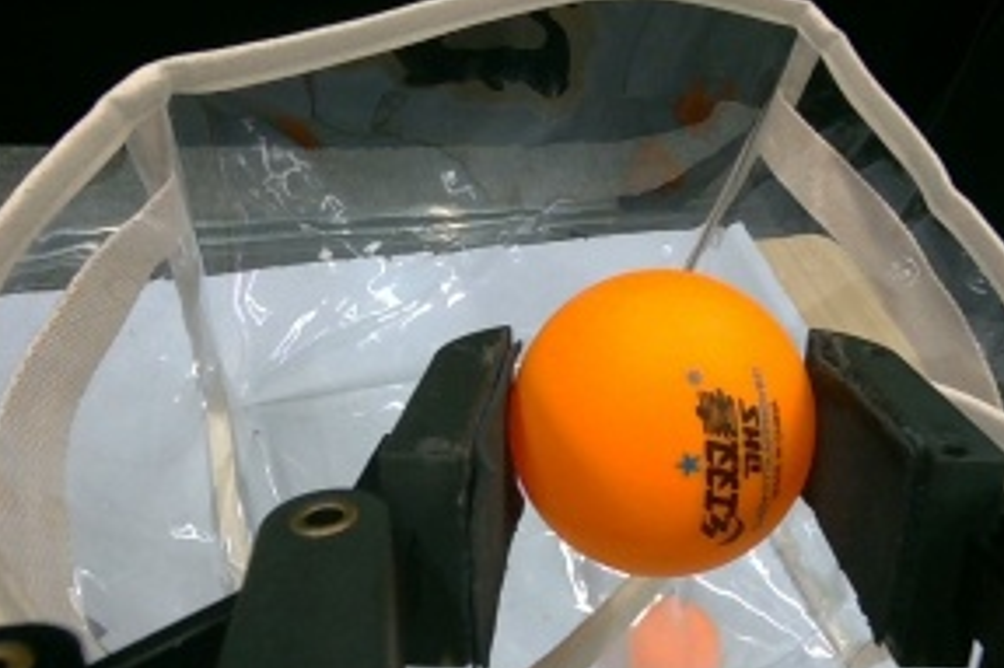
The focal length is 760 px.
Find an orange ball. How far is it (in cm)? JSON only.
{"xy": [662, 421], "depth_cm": 7.9}
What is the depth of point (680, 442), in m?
0.078
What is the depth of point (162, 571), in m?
0.305
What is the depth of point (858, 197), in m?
0.279
